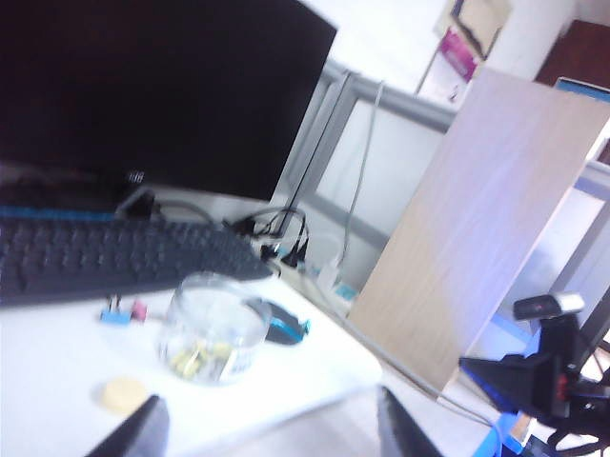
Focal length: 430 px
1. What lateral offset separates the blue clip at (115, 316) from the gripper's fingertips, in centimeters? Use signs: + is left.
+18.7
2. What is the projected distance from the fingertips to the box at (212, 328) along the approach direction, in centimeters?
22.9
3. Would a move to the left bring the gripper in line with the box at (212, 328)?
yes
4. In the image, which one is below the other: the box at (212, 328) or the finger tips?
the finger tips
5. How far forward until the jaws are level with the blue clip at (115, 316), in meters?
0.265
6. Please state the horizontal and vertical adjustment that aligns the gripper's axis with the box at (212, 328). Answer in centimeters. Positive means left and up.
+8.3, -18.5
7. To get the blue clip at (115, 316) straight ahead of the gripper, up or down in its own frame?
down
